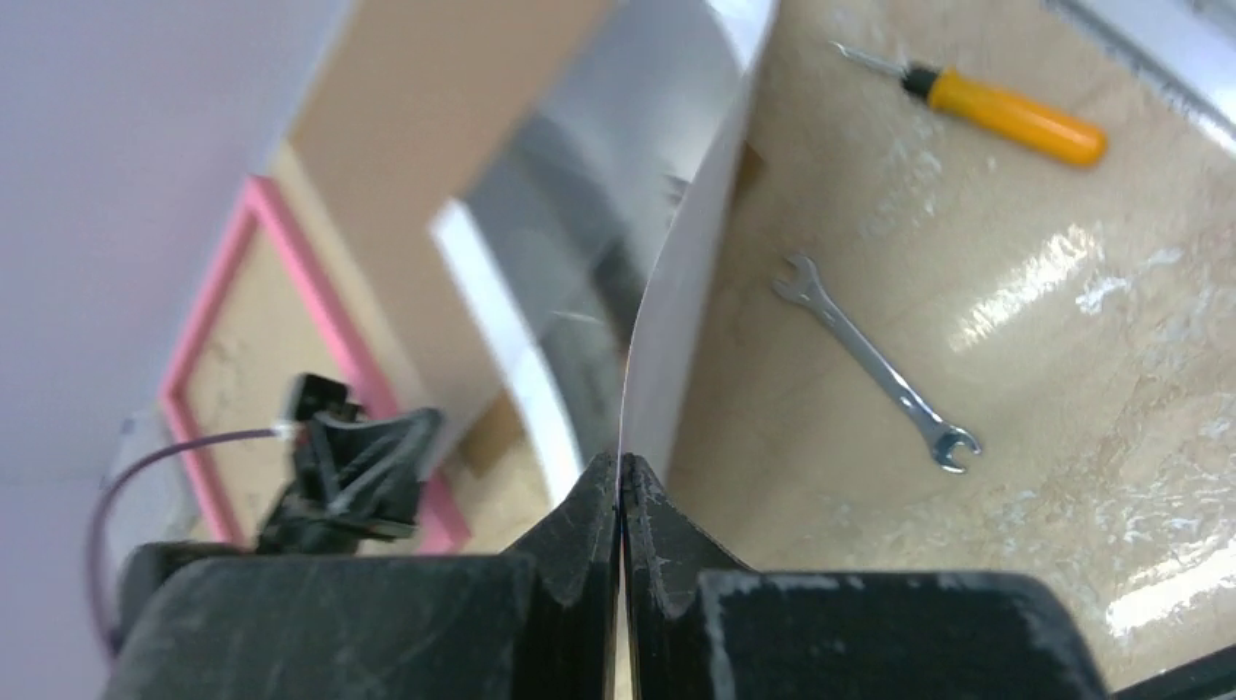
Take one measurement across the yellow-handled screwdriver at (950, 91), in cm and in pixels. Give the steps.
Actual span ≈ 13.5 cm
Edge pixels: (831, 43), (1103, 153)
Span in pixels = √((1103 - 831)² + (153 - 43)²) = 293 px
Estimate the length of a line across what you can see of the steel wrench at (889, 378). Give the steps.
Actual span ≈ 11.4 cm
Edge pixels: (794, 277), (954, 447)
Span in pixels = √((954 - 794)² + (447 - 277)²) = 233 px
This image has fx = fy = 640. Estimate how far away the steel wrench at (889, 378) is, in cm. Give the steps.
Depth = focal length · actual span / span in pixels = 640 · 11.4 / 233 = 31.3 cm
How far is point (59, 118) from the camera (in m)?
0.520
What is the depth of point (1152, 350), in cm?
25.3
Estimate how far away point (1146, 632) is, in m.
0.257
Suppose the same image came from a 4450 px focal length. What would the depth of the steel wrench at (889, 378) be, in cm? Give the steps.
Depth = focal length · actual span / span in pixels = 4450 · 11.4 / 233 = 217.7 cm
